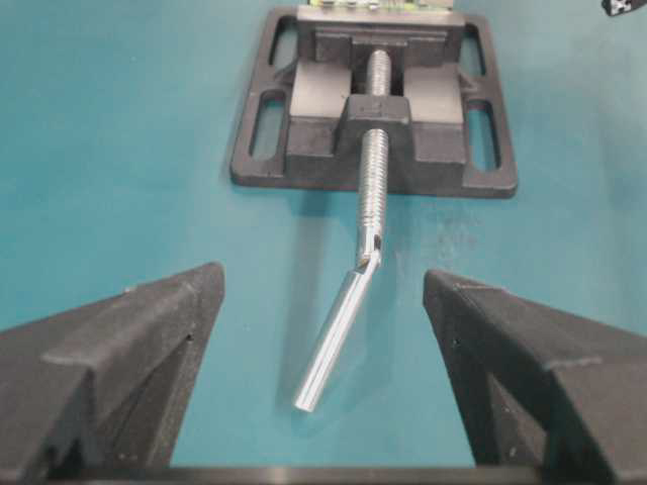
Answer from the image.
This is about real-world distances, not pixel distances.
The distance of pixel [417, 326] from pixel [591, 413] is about 224 mm.
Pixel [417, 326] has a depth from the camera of 312 mm.
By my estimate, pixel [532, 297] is 324 mm from the camera.
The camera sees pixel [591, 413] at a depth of 89 mm.
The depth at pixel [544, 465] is 121 mm.
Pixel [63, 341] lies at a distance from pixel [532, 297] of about 270 mm.
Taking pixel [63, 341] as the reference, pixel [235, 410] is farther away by 186 mm.
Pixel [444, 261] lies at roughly 339 mm from the camera.
